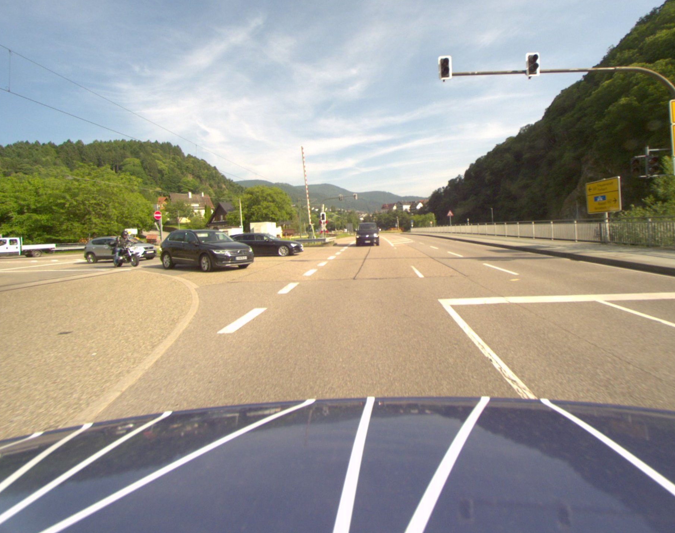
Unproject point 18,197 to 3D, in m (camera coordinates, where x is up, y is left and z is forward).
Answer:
(9.60, 41.93, 48.91)

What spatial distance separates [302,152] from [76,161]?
3559 cm

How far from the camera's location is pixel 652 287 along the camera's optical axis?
812 cm

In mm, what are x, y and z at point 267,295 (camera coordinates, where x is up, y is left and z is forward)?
(-688, 1700, 8973)

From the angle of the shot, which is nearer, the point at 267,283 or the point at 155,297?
the point at 155,297

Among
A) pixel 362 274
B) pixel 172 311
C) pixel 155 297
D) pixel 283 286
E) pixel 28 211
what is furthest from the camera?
pixel 28 211

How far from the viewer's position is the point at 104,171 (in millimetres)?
50599

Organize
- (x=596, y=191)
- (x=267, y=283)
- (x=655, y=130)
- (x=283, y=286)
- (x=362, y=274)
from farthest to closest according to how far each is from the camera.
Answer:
(x=655, y=130), (x=596, y=191), (x=362, y=274), (x=267, y=283), (x=283, y=286)

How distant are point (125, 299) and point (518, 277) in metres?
11.3

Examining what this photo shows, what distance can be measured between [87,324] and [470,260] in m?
14.6

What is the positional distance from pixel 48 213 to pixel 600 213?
66.7 m

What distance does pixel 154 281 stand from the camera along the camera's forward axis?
39.7 ft

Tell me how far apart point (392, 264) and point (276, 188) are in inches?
2430

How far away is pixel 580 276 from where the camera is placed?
10.2m

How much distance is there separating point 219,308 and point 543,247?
59.3 feet

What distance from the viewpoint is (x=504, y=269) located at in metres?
12.8

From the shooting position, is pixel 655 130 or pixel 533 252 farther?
pixel 655 130

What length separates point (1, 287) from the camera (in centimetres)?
1295

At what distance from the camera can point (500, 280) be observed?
1024 centimetres

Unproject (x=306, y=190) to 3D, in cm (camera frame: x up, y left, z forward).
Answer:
(692, 258, 3019)

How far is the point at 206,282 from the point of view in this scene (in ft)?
38.2

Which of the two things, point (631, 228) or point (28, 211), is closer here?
point (631, 228)

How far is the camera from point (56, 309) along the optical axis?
8.36m
